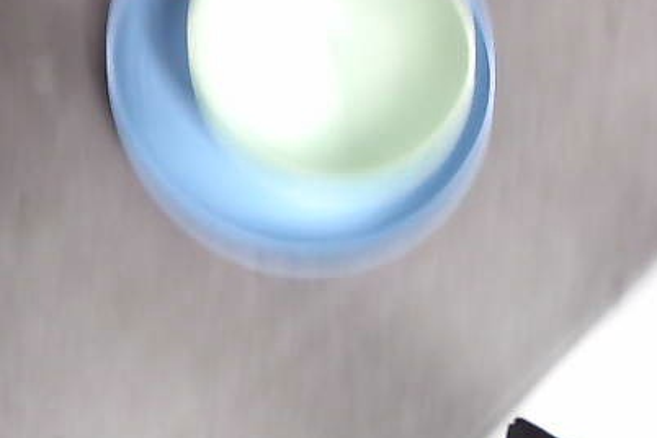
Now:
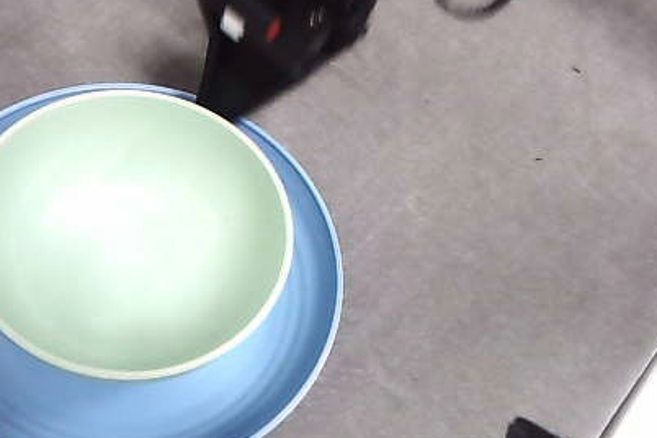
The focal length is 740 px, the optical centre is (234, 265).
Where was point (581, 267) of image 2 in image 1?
[547, 244]
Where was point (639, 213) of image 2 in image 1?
[621, 188]
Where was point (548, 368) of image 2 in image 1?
[489, 342]
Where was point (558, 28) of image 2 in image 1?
out of view
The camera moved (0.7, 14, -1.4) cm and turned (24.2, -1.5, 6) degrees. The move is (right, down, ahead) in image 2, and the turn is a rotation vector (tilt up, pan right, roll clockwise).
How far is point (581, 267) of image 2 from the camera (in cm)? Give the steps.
Same point in image 1: (547, 244)
Lens distortion: small
Without the rotation = (547, 244) rotated by (-24.2, 1.5, -6) degrees = (607, 535)
Shift in y = 535 − 267 = 268 px
Pixels from centre = 535 − 265 = 270 px
Depth = (focal length × move down − pixels from centre × move ahead) ÷ shift = (740 × 14 − 270 × (-1.4)) ÷ 268 = (10360 − (-378)) ÷ 268 = 10738 ÷ 268 = 40.1 cm
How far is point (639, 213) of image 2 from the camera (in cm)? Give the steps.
Same point in image 1: (621, 188)
Lens distortion: small
Without the rotation = (621, 188) rotated by (-24.2, 1.5, -6) degrees = (667, 465)
Shift in y = 465 − 213 = 252 px
Pixels from centre = 465 − 265 = 200 px
Depth = (focal length × move down − pixels from centre × move ahead) ÷ shift = (740 × 14 − 200 × (-1.4)) ÷ 252 = (10360 − (-280)) ÷ 252 = 10640 ÷ 252 = 42.2 cm
